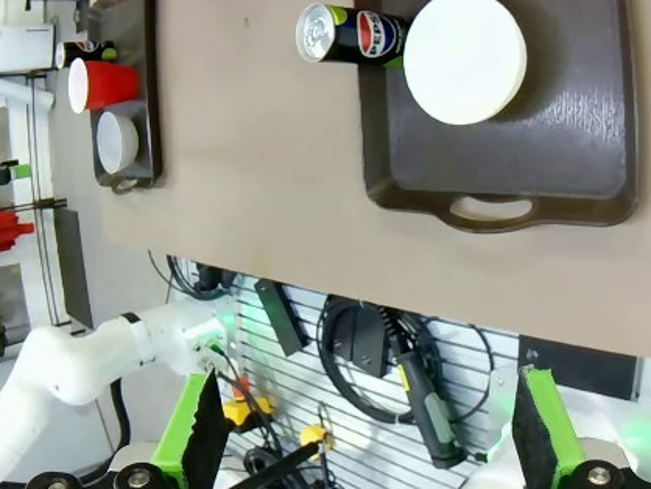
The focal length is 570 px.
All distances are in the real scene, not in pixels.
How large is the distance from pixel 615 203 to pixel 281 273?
463 millimetres

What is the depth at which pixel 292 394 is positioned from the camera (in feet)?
3.455

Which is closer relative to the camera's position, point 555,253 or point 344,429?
point 555,253

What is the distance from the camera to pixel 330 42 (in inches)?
18.17

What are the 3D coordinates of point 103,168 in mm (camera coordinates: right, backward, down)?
(-461, -1106, -153)

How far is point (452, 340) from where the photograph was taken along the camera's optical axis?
0.760m

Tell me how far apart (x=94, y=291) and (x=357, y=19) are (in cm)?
404.7

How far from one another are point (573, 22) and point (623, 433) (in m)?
0.465

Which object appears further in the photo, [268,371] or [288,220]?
[268,371]

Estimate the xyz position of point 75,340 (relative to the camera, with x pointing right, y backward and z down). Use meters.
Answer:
(-0.468, -0.980, 0.180)

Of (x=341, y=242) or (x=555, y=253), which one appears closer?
(x=555, y=253)

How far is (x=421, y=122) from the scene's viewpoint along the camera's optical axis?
0.552 metres

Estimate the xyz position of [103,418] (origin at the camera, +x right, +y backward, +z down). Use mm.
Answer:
(-2014, -4690, 1566)

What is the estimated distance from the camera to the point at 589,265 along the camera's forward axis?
1.479ft

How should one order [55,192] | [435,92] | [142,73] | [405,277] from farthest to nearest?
[55,192], [142,73], [405,277], [435,92]

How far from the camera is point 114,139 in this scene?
3.210 ft

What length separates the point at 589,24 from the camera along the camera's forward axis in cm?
40.6

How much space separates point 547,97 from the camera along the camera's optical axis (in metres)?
0.450

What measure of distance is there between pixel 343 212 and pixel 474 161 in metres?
0.188

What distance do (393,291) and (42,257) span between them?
4485 millimetres

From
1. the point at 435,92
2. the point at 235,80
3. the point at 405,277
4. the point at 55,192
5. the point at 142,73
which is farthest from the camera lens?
the point at 55,192

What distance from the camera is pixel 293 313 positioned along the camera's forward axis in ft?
3.281

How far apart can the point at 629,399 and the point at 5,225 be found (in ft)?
14.712
